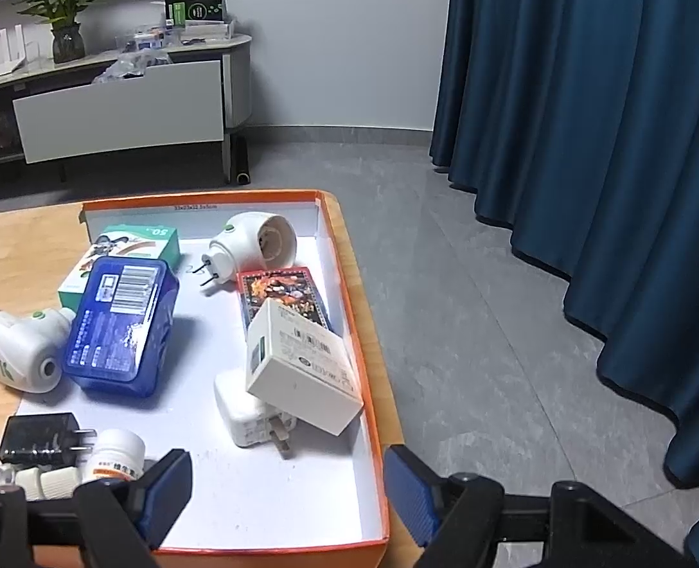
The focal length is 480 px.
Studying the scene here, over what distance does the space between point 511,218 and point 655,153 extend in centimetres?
60.5

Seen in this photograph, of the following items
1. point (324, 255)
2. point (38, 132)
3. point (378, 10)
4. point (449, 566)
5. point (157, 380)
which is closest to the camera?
point (449, 566)

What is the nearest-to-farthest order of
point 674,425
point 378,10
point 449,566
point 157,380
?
1. point 449,566
2. point 157,380
3. point 674,425
4. point 378,10

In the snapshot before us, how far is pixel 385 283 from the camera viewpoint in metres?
1.092

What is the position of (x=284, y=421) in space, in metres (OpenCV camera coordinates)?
(-0.037, 0.079, 0.267)

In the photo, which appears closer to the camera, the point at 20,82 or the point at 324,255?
the point at 324,255

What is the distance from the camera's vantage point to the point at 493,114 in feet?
4.308

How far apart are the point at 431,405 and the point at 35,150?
48.61 inches

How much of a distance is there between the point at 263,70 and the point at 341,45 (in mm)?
286

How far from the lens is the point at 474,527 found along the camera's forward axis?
0.074 metres

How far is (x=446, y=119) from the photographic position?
1546mm

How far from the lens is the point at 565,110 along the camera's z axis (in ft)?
3.255

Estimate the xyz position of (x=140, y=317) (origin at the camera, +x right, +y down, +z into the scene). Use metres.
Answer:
(-0.128, 0.018, 0.275)

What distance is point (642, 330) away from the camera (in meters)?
0.803

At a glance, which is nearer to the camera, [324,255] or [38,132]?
[324,255]

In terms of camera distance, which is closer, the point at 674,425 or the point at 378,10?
the point at 674,425

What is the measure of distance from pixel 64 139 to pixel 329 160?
2.876 ft

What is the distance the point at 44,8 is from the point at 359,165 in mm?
1183

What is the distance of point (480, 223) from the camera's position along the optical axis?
4.545 ft

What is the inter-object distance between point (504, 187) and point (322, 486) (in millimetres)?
1221

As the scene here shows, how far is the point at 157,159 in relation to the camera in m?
1.565

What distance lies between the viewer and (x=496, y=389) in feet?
2.795

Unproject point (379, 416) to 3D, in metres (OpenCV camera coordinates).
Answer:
(0.018, 0.074, 0.265)
